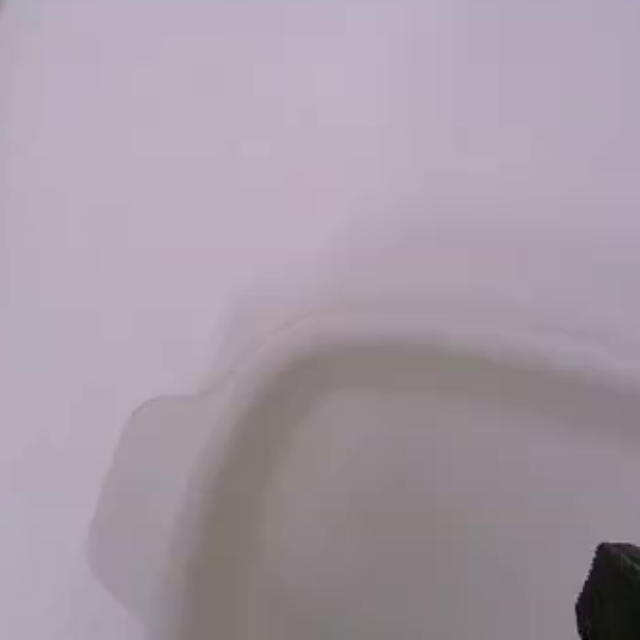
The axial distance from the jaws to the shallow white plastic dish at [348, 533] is 11.5 centimetres.
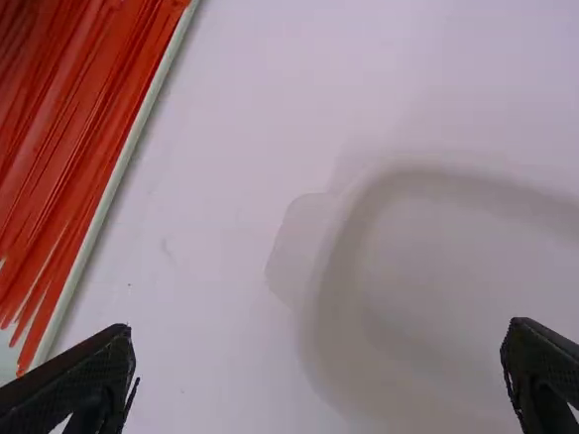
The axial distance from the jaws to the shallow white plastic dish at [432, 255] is 12.4 centimetres.
